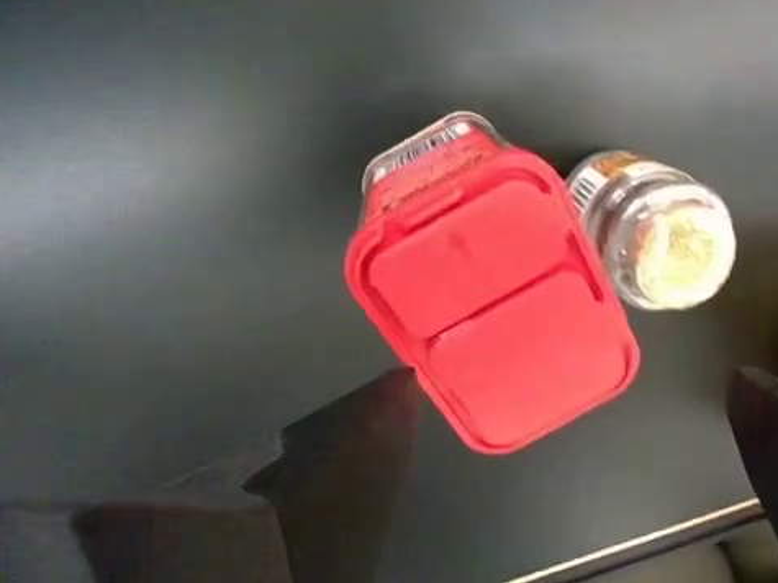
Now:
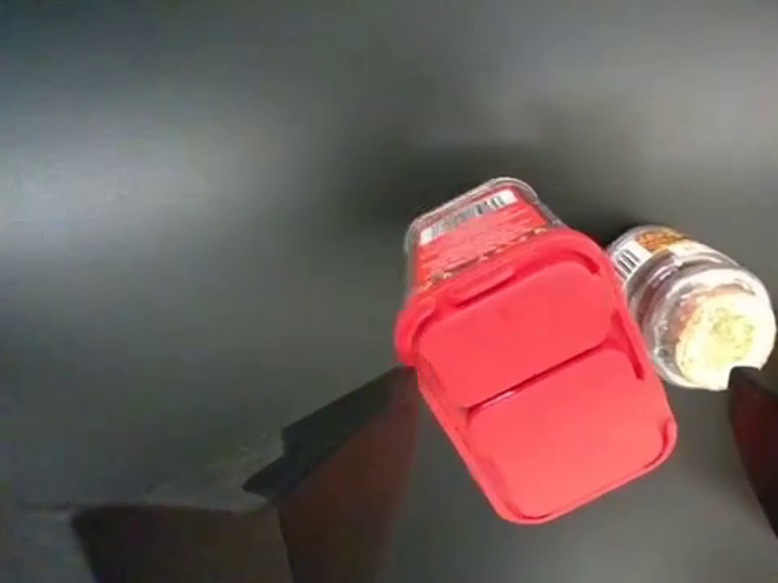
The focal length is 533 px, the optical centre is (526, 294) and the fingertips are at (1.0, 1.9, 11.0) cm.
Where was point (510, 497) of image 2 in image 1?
[476, 427]
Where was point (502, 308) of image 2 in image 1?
[452, 233]
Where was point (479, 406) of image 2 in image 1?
[436, 337]
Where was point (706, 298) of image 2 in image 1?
[662, 216]
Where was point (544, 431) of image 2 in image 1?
[506, 359]
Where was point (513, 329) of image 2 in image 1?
[464, 255]
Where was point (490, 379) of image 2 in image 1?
[445, 308]
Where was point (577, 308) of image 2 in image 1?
[529, 230]
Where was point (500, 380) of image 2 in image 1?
[456, 309]
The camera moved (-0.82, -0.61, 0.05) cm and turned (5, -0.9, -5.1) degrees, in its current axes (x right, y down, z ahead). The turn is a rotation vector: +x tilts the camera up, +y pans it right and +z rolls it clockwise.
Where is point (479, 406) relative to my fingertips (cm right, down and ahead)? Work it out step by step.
Match in image 1: (436, 337)
Lens distortion: small
Without the rotation = (436, 337) rotated by (-5, 0.9, 5.1) degrees = (438, 376)
Shift in x = 438 - 479 = -41 px
Pixels from centre = 438 - 526 = -88 px
Depth = (focal length * move right - pixels from centre * move ahead) / shift = (533 * (-0.82) - (-88) * 0.05) / (-41) = (-437.06 - (-4.4)) / (-41) = -432.66 / (-41) = 10.6 cm
Right of the camera = (x - centre x) * depth / focal length = (479 - 526) * 10.6 / 533 = -0.9 cm
Down from the camera = (y - centre y) * depth / focal length = (406 - 294) * 10.6 / 533 = 2.2 cm
Offset = (right, down, depth) - fingertips = (-0.9, 2.2, 10.6) - (1.0, 1.9, 11.0) = (-1.9, 0.3, -0.4) cm
Would the fingertips close on that exact spot? yes
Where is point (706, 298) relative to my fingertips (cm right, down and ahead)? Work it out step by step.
Match in image 1: (662, 216)
Lens distortion: small
Without the rotation = (662, 216) rotated by (-5, 0.9, 5.1) degrees = (674, 275)
Shift in x = 674 - 706 = -32 px
Pixels from centre = 674 - 526 = 148 px
Depth = (focal length * move right - pixels from centre * move ahead) / shift = (533 * (-0.82) - 148 * 0.05) / (-32) = (-437.06 - 7.4) / (-32) = -444.46 / (-32) = 13.9 cm
Right of the camera = (x - centre x) * depth / focal length = (706 - 526) * 13.9 / 533 = 4.7 cm
Down from the camera = (y - centre y) * depth / focal length = (298 - 294) * 13.9 / 533 = 0.1 cm
Offset = (right, down, depth) - fingertips = (4.7, 0.1, 13.9) - (1.0, 1.9, 11.0) = (3.7, -1.8, 2.9) cm
Would the fingertips close on that exact spot? no
